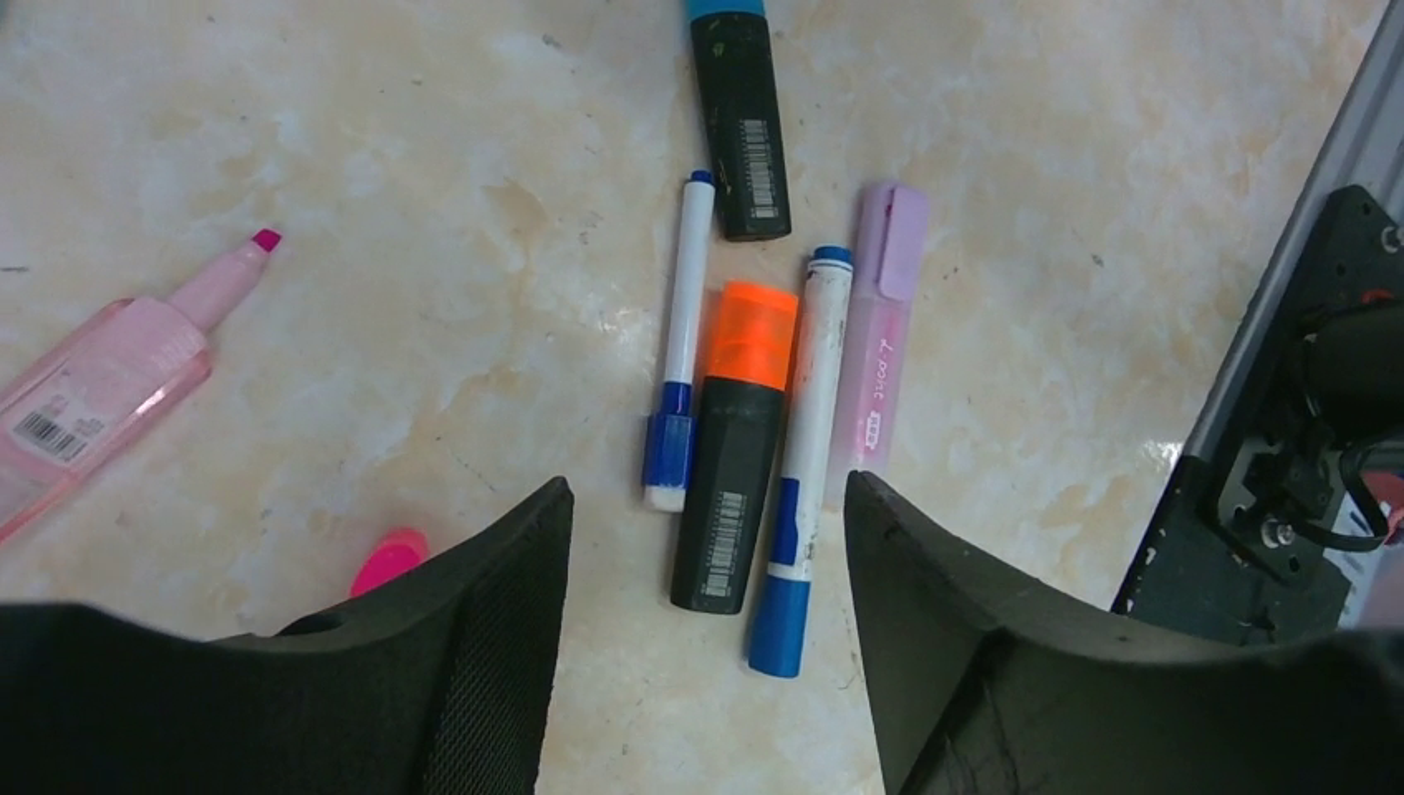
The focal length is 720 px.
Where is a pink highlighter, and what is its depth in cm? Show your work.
Location: (105, 385)
Endpoints: (88, 322), (162, 415)
Size in pixels = √((162 - 88)² + (415 - 322)²) = 119 px
Actual size ≈ 2.7 cm
Depth = focal length × actual size / size in pixels = 720 × 2.7 / 119 = 16.3 cm
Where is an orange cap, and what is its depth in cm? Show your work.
Location: (752, 330)
Endpoints: (744, 379), (764, 287)
Size in pixels = √((764 - 744)² + (379 - 287)²) = 94 px
Actual size ≈ 3.1 cm
Depth = focal length × actual size / size in pixels = 720 × 3.1 / 94 = 23.7 cm
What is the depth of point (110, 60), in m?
0.19
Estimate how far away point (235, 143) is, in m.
0.20
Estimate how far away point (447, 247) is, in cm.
21.5
